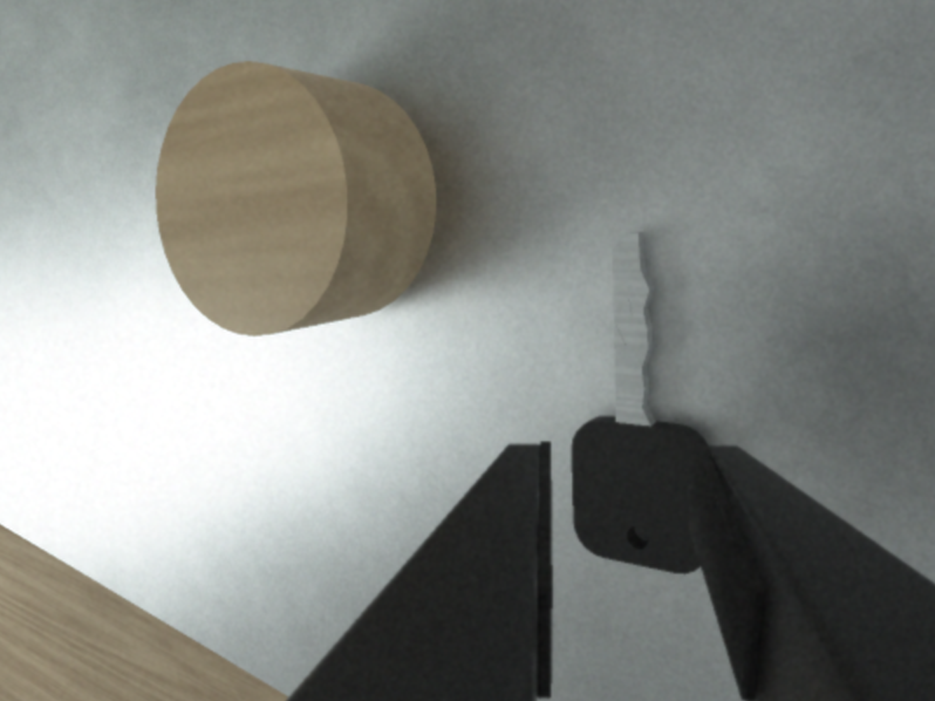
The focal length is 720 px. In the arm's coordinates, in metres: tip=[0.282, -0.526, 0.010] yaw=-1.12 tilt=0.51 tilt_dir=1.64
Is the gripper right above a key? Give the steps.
Key: at (634, 447)
Going straight down, the gripper lands at: (692, 416)
Gap right in the picture ≈ -0.009 m
Gap up in the picture ≈ -0.005 m
Picture right, in the arm's axes = (cos(yaw), sin(yaw)) = (cos(-1.12), sin(-1.12)) = (0.436, -0.900)
Picture up, in the arm's axes = (-sin(yaw), cos(yaw)) = (0.900, 0.436)
Move = gap right · picture right + gap up · picture up = -0.009 · (0.436, -0.900) + (-0.005) · (0.900, 0.436) = (-0.008, 0.006) m
Target = tip + move = (0.282, -0.526) + (-0.008, 0.006) = (0.274, -0.520) m
Length of the move = √((-0.008)² + 0.006²) = 0.010 m
Lined up (within 0.02 m)? 0.010 < 0.02, so yes
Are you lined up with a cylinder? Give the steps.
Cylinder: at (292, 199)
Going straight down, the gripper lands at: (692, 416)
Gap right in the picture ≈ -0.067 m
Gap up in the picture ≈ 0.037 m
Picture right, in the arm's axes = (cos(yaw), sin(yaw)) = (cos(-1.12), sin(-1.12)) = (0.436, -0.900)
Picture up, in the arm's axes = (-sin(yaw), cos(yaw)) = (0.900, 0.436)
Move = gap right · picture right + gap up · picture up = -0.067 · (0.436, -0.900) + 0.037 · (0.900, 0.436) = (0.004, 0.076) m
Target = tip + move = (0.282, -0.526) + (0.004, 0.076) = (0.286, -0.450) m
Length of the move = √(0.004² + 0.076²) = 0.076 m
Lined up (within 0.02 m)? 0.076 ≥ 0.02, so no
